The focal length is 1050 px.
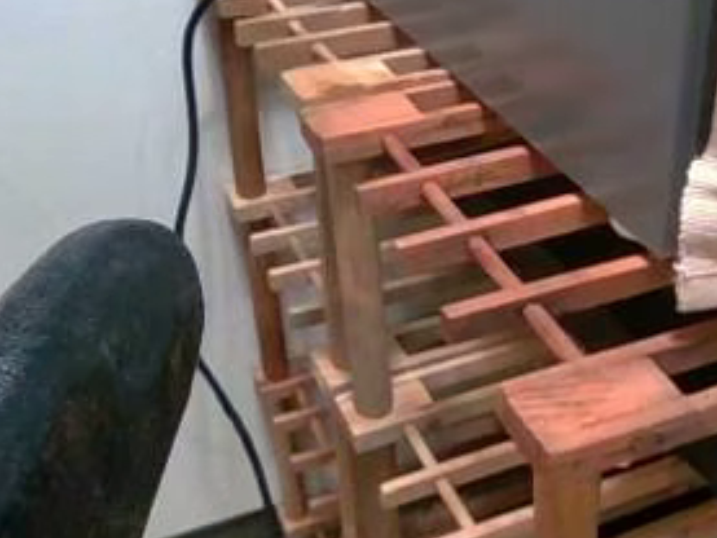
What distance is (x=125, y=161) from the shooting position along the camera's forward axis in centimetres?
75.5

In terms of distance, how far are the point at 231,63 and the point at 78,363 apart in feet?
2.153

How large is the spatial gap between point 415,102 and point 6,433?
1.524ft

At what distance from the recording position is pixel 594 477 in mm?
330

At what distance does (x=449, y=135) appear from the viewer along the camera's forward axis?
0.496 meters

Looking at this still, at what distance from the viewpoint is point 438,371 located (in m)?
0.613

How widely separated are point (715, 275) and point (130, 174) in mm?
519

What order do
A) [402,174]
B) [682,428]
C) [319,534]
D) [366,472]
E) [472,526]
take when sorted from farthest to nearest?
[319,534] → [366,472] → [472,526] → [402,174] → [682,428]

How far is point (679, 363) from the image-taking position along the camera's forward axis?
1.141ft

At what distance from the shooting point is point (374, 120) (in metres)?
0.496

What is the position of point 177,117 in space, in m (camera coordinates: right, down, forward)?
(-0.128, -0.109, 0.750)

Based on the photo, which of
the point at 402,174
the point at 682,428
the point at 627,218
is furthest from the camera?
the point at 402,174

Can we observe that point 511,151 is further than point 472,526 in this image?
No

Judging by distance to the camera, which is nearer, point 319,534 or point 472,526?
point 472,526

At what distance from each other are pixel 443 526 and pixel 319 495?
280 mm

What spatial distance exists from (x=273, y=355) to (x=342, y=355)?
0.258m

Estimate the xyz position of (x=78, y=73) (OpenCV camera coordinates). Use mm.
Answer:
(-187, -132, 710)

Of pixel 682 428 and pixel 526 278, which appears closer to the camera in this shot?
pixel 682 428

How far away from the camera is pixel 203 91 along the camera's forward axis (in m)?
0.742

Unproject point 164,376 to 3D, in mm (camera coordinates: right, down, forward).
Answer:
(-17, 9, 92)

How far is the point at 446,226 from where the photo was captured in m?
0.437

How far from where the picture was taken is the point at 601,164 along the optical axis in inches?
15.75
